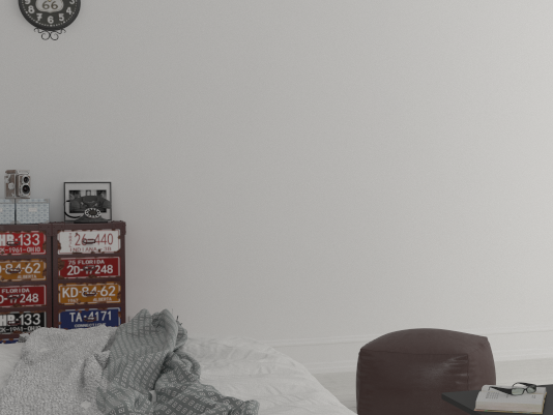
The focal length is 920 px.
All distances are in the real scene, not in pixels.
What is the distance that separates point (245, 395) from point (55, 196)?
2928mm

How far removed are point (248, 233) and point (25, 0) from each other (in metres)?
1.78

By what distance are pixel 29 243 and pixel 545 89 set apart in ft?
10.8

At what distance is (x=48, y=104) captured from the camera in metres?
5.17

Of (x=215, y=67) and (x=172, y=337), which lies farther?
(x=215, y=67)

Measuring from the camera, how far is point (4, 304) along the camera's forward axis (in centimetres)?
487

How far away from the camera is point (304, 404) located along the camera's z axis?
2450mm

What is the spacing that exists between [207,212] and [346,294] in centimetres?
98

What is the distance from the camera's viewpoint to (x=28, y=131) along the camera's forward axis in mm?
5153

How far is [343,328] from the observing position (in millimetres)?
5550

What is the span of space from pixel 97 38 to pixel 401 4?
1.83 m

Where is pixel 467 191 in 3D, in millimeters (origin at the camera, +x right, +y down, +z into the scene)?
(1204, -98, 5718)

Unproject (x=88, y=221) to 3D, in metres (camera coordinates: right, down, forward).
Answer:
(-1.00, 0.08, 4.99)

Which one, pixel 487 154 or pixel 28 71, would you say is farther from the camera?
pixel 487 154

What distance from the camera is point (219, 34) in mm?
5373

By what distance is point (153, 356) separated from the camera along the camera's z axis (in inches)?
105

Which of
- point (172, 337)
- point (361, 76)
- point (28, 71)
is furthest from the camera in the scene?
point (361, 76)

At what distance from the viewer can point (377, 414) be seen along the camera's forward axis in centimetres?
412

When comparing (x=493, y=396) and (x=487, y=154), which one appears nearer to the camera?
(x=493, y=396)

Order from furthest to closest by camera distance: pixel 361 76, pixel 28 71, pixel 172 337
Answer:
pixel 361 76 > pixel 28 71 > pixel 172 337

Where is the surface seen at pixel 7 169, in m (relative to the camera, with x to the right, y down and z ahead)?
(-1.46, -0.21, 5.13)

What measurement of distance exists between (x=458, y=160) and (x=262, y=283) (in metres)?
1.45

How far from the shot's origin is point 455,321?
5710mm
